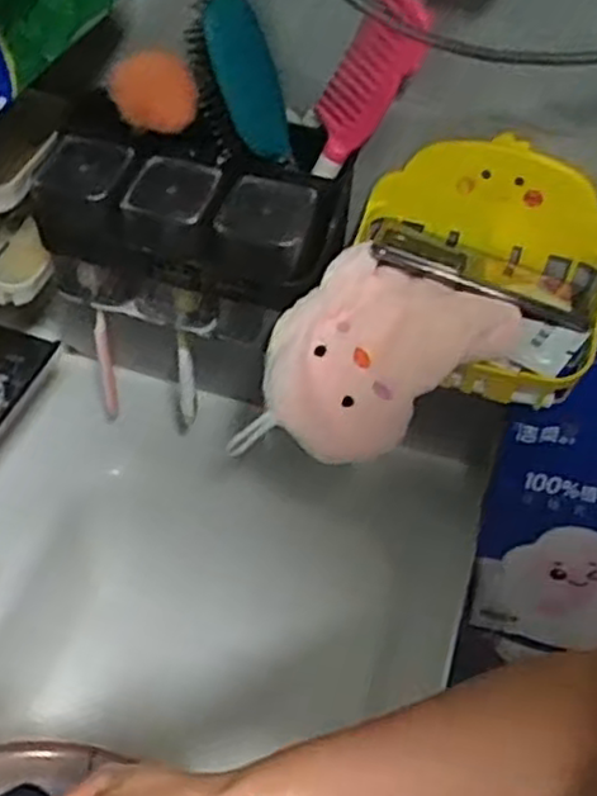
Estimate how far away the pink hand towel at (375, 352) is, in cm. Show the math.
Edges: (228, 453), (520, 313)
Real size ≈ 22.4 cm
Size in the image = √((520 - 228)² + (453 - 313)²) = 324 px
Focal length ≈ 880 px
Depth = focal length · real size / size in the image = 880 · 22.4 / 324 = 60.8 cm
